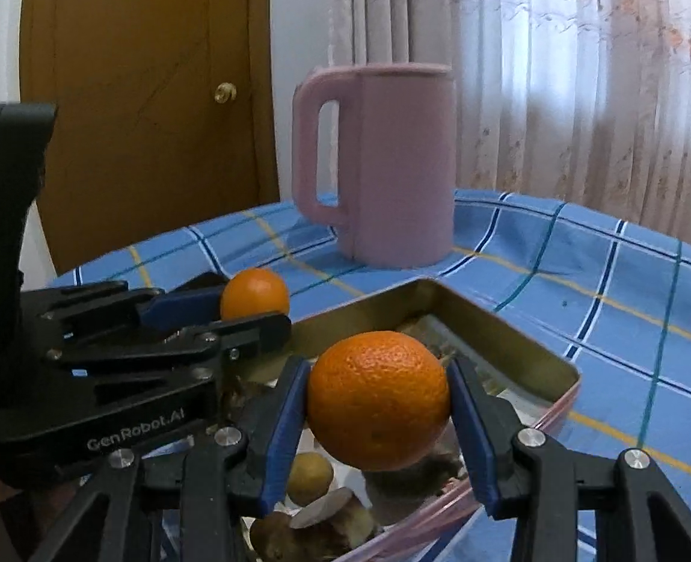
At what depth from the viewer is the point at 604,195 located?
1.08m

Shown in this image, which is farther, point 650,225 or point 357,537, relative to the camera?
point 650,225

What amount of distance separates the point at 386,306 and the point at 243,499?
0.22 metres

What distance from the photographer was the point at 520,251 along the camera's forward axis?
1.254 ft

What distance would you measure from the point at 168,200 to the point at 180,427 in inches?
40.12

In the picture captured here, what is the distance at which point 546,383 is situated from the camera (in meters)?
0.20

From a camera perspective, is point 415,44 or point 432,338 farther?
point 415,44

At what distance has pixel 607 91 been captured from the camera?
3.084 ft

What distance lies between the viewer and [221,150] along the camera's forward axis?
0.96 m

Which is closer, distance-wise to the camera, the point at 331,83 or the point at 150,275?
the point at 331,83

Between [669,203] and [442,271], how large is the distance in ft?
5.13

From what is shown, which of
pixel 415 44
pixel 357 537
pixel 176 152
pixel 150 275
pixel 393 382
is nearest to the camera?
pixel 393 382

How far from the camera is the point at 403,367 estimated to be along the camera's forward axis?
0.10 meters

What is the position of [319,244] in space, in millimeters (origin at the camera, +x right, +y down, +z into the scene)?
(-32, -45, 453)

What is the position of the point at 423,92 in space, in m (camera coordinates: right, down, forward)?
(0.072, -0.179, 0.315)

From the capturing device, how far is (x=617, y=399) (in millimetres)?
200

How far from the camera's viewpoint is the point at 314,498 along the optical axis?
0.16 metres

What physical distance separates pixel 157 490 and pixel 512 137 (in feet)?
3.91

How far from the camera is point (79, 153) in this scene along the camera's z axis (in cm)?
78.8

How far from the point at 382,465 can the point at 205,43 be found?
106.6cm

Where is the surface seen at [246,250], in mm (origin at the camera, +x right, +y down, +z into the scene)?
(-115, -35, 418)

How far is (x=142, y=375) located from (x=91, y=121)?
1.03m

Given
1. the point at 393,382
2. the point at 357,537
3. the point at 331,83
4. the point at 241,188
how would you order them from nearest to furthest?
the point at 393,382 < the point at 357,537 < the point at 331,83 < the point at 241,188
